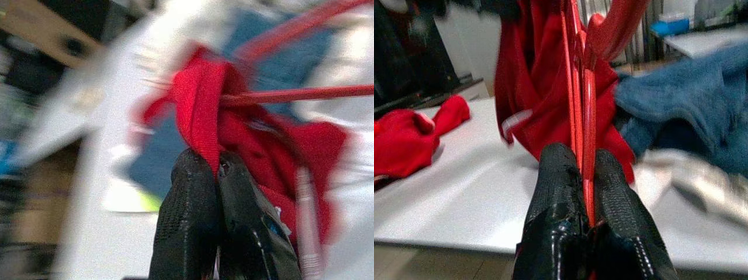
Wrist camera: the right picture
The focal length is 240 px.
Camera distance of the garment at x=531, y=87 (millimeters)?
About 253 mm from the camera.
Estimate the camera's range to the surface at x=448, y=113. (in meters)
The surface at x=448, y=113 sits about 0.714 m away.
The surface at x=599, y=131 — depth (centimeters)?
25.8 cm, roughly.
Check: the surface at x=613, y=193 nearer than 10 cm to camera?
Yes.
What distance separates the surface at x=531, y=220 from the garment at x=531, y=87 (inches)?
I get 8.2 in.
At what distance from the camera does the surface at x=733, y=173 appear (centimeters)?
21.5 cm.
